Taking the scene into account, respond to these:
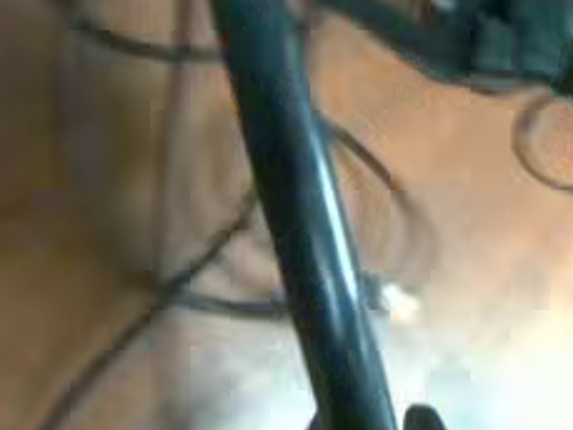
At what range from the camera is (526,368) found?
0.48 m

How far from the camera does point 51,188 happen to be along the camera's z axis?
0.34 metres

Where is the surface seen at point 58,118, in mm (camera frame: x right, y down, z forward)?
(-94, -41, 354)

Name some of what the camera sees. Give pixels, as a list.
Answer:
- thin black cables (268, 108)

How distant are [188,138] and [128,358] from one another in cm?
11.3

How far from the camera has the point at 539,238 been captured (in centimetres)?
55.4

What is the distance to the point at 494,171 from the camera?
0.55 meters

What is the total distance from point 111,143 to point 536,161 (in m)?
0.35

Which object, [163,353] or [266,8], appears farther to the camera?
[163,353]

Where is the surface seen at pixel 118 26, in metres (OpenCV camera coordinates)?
(-0.078, -0.090, 0.395)

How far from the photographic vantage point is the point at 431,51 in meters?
0.30

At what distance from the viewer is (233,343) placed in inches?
14.24

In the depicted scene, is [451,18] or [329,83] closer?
[451,18]

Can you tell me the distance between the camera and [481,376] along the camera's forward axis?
455mm

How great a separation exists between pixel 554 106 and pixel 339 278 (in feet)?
2.06

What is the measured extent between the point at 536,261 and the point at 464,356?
12.1cm

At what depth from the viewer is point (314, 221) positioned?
74 millimetres

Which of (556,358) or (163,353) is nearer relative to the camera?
(163,353)
